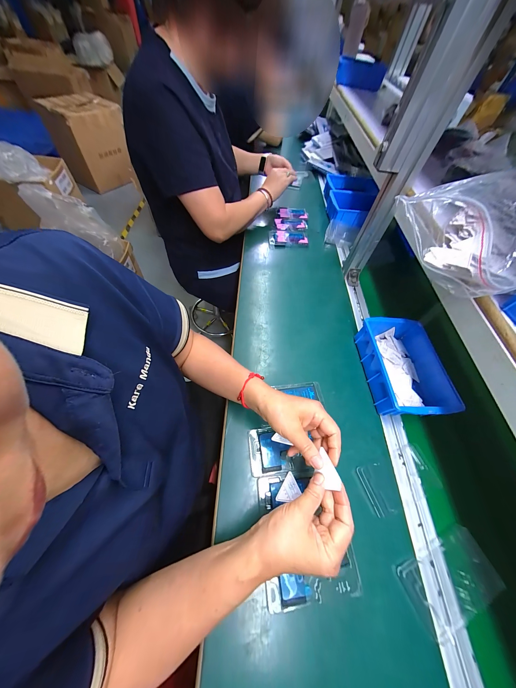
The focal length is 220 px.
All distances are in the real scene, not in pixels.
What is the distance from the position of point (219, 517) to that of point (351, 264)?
624mm

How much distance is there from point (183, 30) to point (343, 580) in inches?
44.85

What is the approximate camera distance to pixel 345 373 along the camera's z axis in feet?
1.53

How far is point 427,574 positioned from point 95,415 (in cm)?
47.5

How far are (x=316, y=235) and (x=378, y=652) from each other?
87.1 centimetres

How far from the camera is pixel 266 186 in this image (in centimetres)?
68.9

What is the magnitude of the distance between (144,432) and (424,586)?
1.395ft

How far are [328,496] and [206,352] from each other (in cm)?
27.7

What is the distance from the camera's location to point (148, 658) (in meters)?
0.21

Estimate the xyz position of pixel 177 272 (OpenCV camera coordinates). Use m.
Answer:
(-0.297, -0.266, 0.806)

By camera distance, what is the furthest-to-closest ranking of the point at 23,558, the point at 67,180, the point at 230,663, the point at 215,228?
the point at 67,180, the point at 215,228, the point at 230,663, the point at 23,558

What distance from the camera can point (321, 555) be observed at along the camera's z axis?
8.75 inches

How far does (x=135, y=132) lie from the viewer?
20.49 inches

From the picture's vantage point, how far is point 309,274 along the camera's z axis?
633 mm

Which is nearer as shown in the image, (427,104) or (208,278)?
(427,104)

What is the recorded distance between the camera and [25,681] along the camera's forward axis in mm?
146

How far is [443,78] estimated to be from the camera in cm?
31.0

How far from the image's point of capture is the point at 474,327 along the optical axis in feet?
1.01

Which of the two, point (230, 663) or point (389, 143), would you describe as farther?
point (389, 143)

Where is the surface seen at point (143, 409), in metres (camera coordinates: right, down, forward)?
(-0.127, 0.073, 0.241)

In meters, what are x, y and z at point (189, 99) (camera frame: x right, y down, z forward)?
(-0.158, -0.563, 0.499)

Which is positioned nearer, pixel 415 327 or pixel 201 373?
pixel 201 373

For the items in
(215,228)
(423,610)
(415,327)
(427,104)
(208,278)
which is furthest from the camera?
(208,278)
